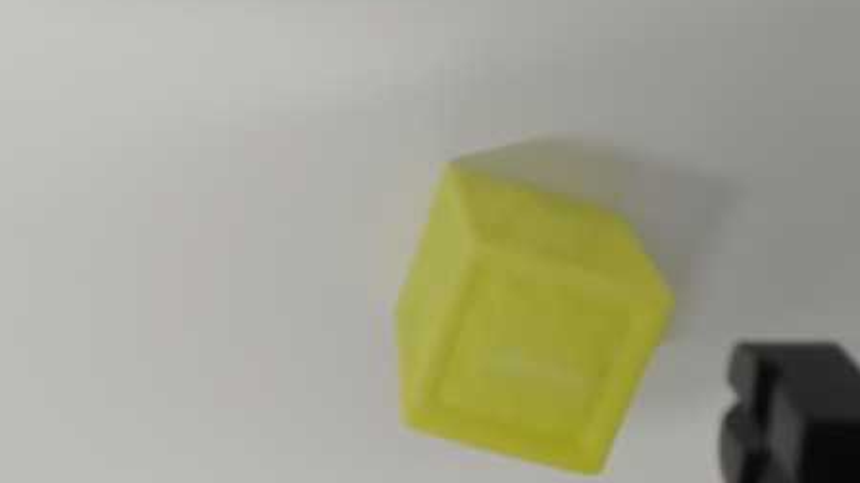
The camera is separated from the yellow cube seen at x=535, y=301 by 25 centimeters.
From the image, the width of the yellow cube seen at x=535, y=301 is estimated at 7 centimeters.
